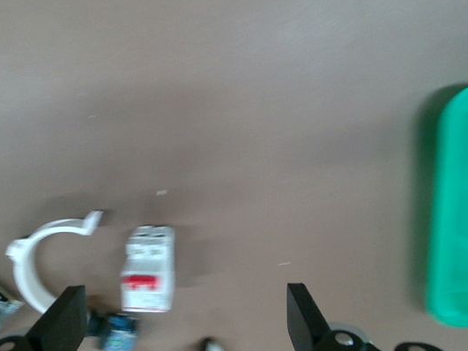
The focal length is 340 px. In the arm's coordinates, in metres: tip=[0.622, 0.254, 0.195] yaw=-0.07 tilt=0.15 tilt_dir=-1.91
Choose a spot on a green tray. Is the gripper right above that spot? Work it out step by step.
Green tray: at (458, 250)
Going straight down, the gripper lands at: (204, 174)
Error right in the picture ≈ 0.279 m
Error up in the picture ≈ -0.089 m
Picture right, in the arm's axes = (cos(yaw), sin(yaw)) = (cos(-0.07), sin(-0.07)) = (0.998, -0.070)
Picture up, in the arm's axes = (-sin(yaw), cos(yaw)) = (0.070, 0.998)
Move = error right * picture right + error up * picture up = 0.279 * (0.998, -0.070) + (-0.089) * (0.070, 0.998) = (0.272, -0.108) m
Target = tip + move = (0.622, 0.254) + (0.272, -0.108) = (0.894, 0.146) m
Length of the move = sqrt(0.272^2 + (-0.108)^2) = 0.293 m
Lined up (within 0.02 m)? 0.293 >= 0.02, so no
